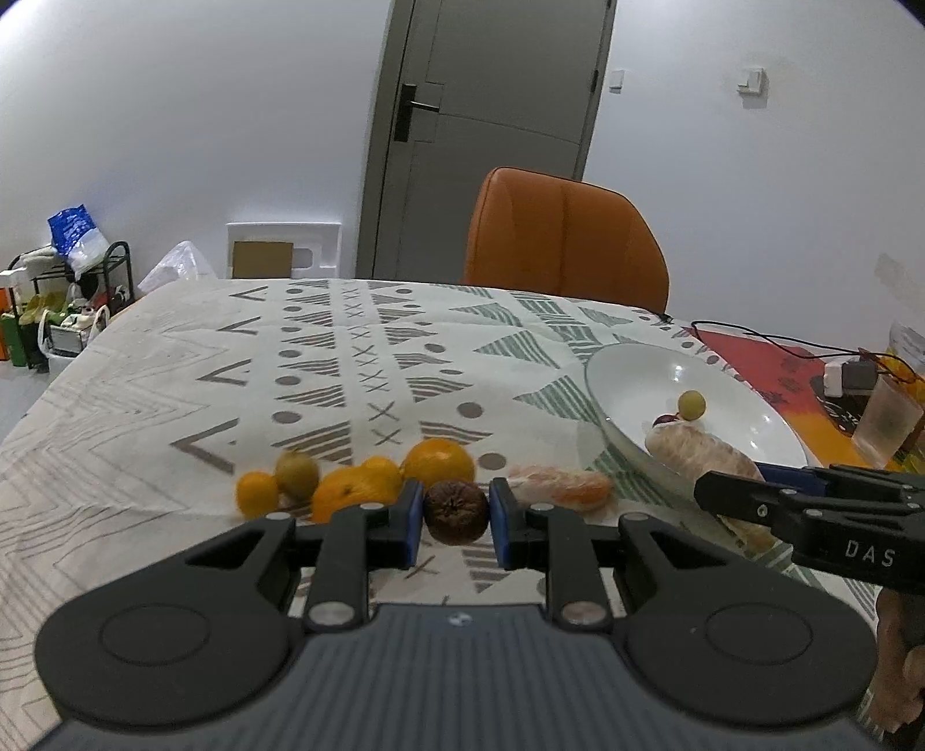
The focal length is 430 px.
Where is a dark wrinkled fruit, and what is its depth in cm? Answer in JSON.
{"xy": [454, 504], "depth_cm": 12.6}
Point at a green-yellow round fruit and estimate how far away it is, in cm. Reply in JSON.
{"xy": [296, 470], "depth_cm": 20.6}
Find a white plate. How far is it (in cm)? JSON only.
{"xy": [637, 384], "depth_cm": 35.6}
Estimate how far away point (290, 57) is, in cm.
113.2
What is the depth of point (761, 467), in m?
0.183
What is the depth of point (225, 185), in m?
1.330
